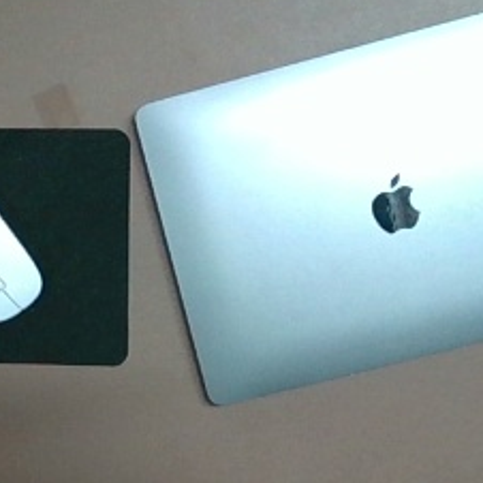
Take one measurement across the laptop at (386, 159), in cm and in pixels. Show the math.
Real span ≈ 20.9 cm
Endpoints: (358, 47), (436, 351)
Apparent span = √((436 - 358)² + (351 - 47)²) = 314 px
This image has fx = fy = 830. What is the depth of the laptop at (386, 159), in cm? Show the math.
Distance from the camera = focal length × real span / apparent span = 830 × 20.9 / 314 = 55.2 cm
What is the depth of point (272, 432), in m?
0.581
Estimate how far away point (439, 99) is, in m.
0.541
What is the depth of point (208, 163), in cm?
55.1
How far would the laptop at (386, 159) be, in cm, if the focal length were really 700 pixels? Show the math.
Distance from the camera = focal length × real span / apparent span = 700 × 20.9 / 314 = 46.6 cm
